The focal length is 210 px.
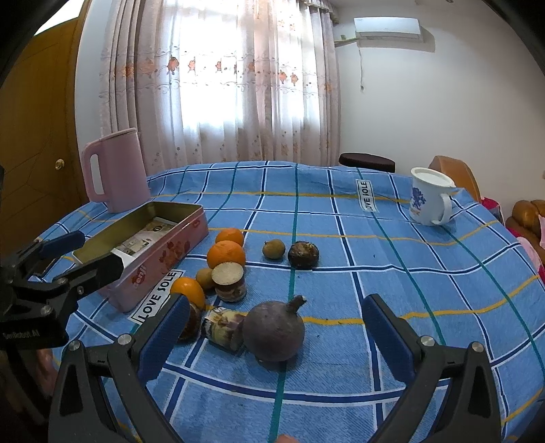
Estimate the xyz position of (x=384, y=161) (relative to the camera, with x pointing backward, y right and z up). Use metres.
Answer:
(-1.851, 1.124, 0.752)

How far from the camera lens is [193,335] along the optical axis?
0.560 feet

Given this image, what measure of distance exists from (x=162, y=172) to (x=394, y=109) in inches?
97.00

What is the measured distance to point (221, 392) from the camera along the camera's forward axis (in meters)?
0.12

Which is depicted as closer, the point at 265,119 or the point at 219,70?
the point at 219,70

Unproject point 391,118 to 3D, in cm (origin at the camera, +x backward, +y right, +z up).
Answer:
(-187.7, 135.6, 135.1)

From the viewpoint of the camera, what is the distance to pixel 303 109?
1.83 metres

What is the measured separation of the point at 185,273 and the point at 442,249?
0.40 m

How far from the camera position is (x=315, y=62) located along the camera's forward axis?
1608mm

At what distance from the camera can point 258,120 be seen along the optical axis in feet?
4.51

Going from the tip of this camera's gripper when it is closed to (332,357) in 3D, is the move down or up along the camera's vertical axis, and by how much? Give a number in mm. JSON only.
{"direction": "down", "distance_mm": 66}

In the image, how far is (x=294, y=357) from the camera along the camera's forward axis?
6.00 inches

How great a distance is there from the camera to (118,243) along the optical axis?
303mm

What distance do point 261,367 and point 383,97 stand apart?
270.8cm

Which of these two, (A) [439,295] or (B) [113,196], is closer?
(A) [439,295]

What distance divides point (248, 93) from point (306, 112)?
845 mm

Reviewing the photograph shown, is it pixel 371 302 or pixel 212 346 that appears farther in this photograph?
pixel 212 346

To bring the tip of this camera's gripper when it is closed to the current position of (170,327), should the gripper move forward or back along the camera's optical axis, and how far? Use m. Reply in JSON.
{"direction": "back", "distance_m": 0.049}

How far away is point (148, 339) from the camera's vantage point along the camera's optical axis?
64mm

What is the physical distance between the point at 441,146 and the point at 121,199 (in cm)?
270.7

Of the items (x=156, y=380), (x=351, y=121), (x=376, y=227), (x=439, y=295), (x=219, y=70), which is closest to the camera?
(x=156, y=380)

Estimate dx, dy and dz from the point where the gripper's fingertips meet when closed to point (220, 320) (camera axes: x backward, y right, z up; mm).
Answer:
(-27, -45, -33)

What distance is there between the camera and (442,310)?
16.3cm

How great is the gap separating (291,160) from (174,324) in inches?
76.84

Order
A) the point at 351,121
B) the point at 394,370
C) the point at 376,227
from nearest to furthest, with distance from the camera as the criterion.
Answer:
the point at 394,370 → the point at 376,227 → the point at 351,121

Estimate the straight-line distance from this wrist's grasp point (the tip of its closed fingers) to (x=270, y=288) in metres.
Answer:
0.10

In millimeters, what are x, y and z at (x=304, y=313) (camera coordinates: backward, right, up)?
(-194, 29, -77)
